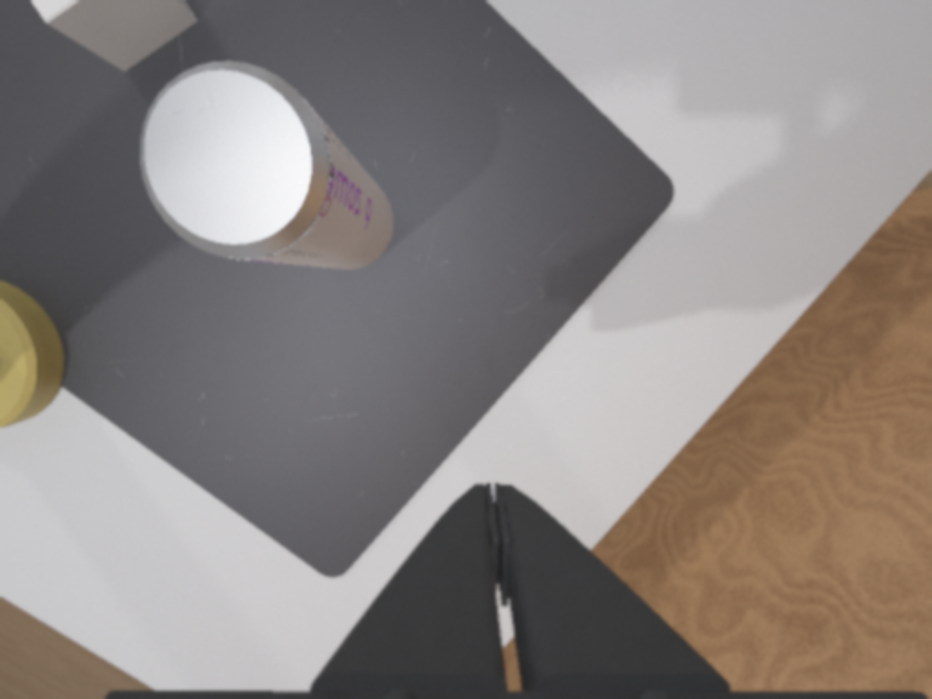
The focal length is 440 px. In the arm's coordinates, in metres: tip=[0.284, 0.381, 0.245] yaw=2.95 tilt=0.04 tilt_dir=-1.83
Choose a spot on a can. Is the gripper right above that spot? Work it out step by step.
Can: pixel (259, 173)
Going straight down, the gripper lands at: (473, 385)
Error right in the image ≈ -0.066 m
Error up in the image ≈ 0.091 m
Image right, in the arm's axes = (cos(yaw), sin(yaw)) = (cos(2.95), sin(2.95)) = (-0.982, 0.190)
Image up, in the arm's axes = (-sin(yaw), cos(yaw)) = (-0.190, -0.982)
Move = error right · image right + error up · image up = -0.066 · (-0.982, 0.190) + 0.091 · (-0.190, -0.982) = (0.048, -0.102) m
Goal = tip + move = (0.284, 0.381) + (0.048, -0.102) = (0.332, 0.279) m
Length of the move = √(0.048² + (-0.102)²) = 0.113 m
Lined up (within 0.02 m)? 0.113 ≥ 0.02, so no
